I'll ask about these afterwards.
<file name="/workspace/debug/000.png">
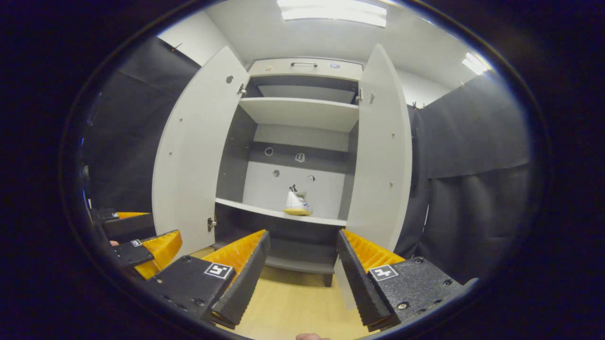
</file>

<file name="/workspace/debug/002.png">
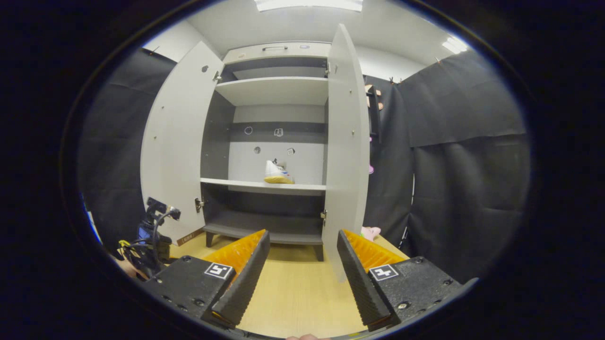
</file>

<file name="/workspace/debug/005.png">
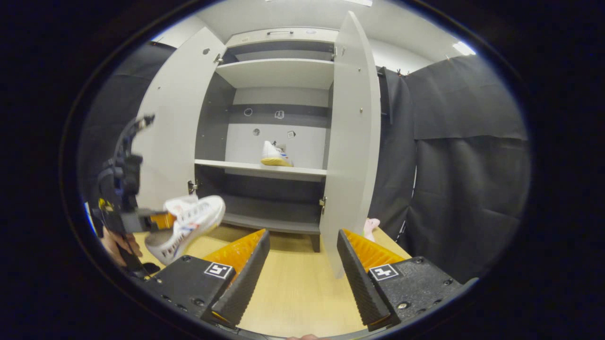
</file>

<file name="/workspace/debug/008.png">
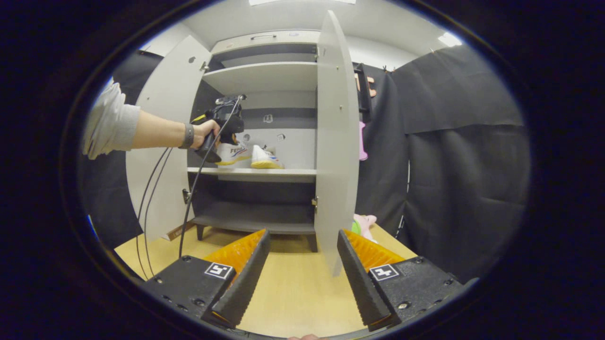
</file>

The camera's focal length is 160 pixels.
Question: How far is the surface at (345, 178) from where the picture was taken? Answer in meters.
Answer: 0.209 metres

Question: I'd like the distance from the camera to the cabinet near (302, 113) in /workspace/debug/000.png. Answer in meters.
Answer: 0.590 metres

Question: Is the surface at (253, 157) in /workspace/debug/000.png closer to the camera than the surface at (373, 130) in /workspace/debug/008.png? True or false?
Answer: true

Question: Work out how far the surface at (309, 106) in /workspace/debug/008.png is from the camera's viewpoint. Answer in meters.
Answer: 0.673 metres

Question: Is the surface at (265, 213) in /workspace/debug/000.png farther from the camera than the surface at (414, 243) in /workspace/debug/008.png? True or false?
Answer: false

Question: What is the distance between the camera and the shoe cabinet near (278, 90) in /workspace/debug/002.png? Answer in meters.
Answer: 0.557 metres

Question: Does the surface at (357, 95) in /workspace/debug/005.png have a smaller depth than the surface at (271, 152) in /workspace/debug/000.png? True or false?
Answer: true

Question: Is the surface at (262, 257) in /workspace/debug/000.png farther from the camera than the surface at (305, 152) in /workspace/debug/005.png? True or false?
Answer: false

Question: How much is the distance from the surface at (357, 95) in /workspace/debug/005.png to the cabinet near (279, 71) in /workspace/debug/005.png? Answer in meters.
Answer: 0.459 metres

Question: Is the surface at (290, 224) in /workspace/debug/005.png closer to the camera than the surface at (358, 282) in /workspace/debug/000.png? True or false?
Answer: false

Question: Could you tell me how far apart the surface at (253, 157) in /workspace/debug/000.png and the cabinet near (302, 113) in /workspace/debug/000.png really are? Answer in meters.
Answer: 0.353 metres

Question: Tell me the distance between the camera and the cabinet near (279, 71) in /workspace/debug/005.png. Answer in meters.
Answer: 0.480 metres

